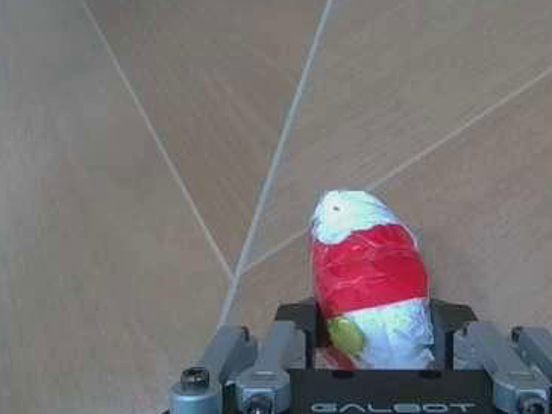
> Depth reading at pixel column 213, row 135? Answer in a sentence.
Pixel column 213, row 135 is at a depth of 30.0 cm.
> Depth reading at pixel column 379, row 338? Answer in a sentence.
Pixel column 379, row 338 is at a depth of 18.1 cm.
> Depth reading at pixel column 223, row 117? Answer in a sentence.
Pixel column 223, row 117 is at a depth of 30.3 cm.
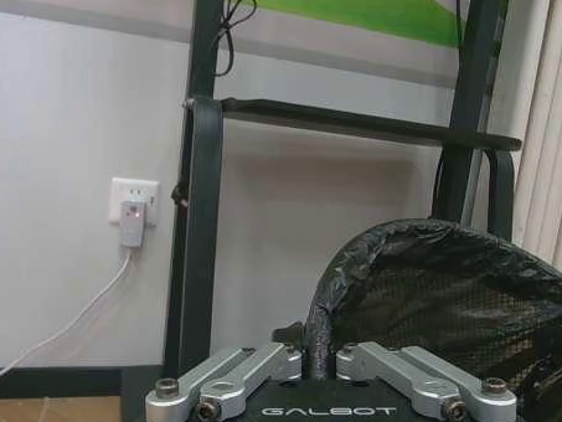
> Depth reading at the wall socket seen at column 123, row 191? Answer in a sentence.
The wall socket seen at column 123, row 191 is at a depth of 89.6 cm.
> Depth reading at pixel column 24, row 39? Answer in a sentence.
Pixel column 24, row 39 is at a depth of 82.0 cm.
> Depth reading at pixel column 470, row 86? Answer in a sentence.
Pixel column 470, row 86 is at a depth of 92.1 cm.
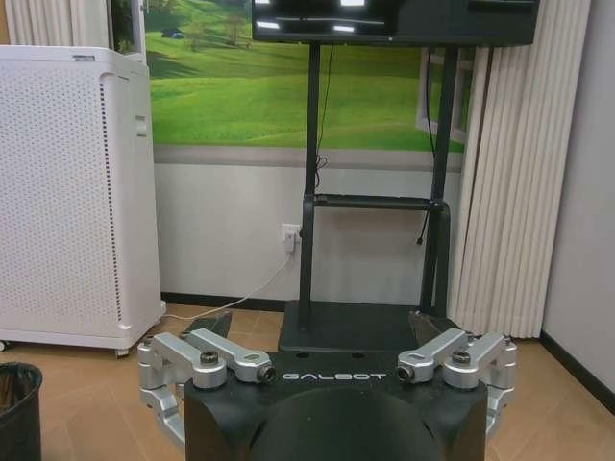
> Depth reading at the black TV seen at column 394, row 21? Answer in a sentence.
The black TV seen at column 394, row 21 is at a depth of 126.1 cm.
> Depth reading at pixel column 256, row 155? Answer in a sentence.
Pixel column 256, row 155 is at a depth of 165.3 cm.
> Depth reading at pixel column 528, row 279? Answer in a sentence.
Pixel column 528, row 279 is at a depth of 150.3 cm.
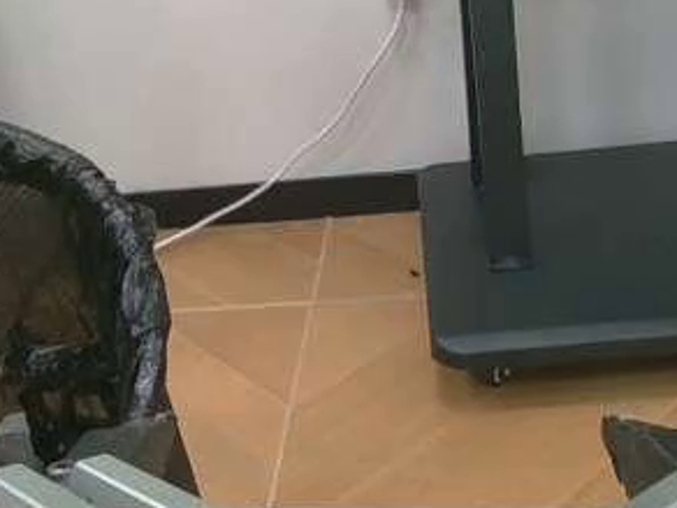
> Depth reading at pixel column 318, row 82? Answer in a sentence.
Pixel column 318, row 82 is at a depth of 119.7 cm.
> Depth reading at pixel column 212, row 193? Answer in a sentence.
Pixel column 212, row 193 is at a depth of 128.1 cm.
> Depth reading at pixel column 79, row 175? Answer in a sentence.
Pixel column 79, row 175 is at a depth of 33.0 cm.
